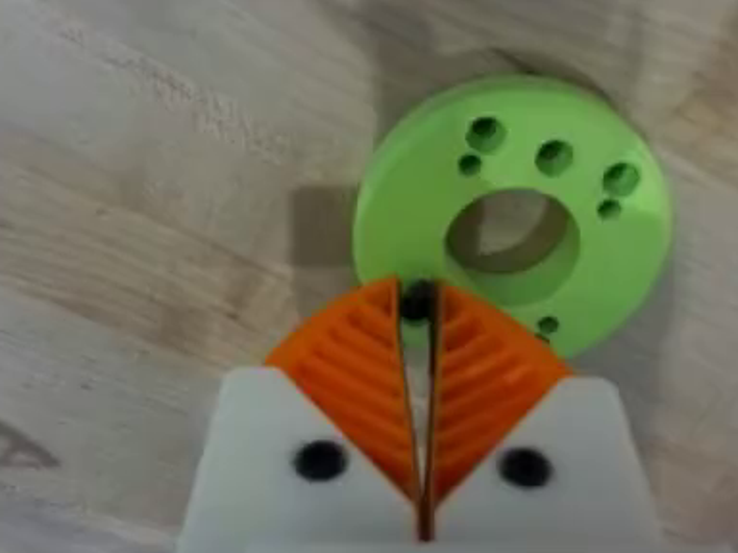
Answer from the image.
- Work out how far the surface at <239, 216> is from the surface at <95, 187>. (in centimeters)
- Straight line: 4.2 centimeters.
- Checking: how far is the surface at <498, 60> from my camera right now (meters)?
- Somewhere near 0.188 meters.
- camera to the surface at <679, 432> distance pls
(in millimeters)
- Around 254 millimeters.
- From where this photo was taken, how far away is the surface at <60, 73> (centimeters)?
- The depth is 19.5 centimeters.
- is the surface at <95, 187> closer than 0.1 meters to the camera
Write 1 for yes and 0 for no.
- 0
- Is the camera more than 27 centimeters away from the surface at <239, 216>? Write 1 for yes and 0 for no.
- 0
